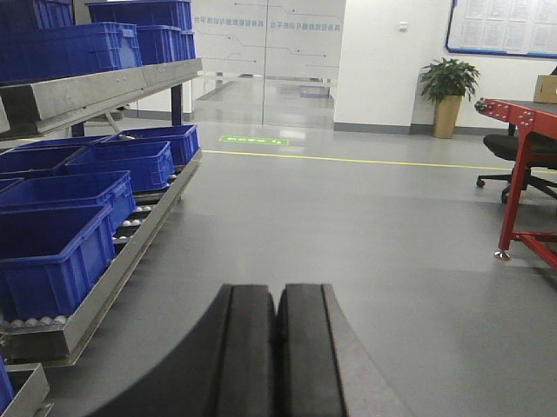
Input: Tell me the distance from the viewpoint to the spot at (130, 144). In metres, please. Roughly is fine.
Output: About 2.22 metres from the camera.
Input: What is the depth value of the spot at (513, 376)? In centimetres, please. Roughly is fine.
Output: Roughly 143 centimetres.
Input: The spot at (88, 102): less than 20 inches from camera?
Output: No.
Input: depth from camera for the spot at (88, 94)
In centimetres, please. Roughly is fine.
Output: About 105 centimetres from the camera.
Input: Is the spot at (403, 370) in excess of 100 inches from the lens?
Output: No.
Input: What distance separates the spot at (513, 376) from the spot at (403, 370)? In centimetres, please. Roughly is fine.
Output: Around 37 centimetres.
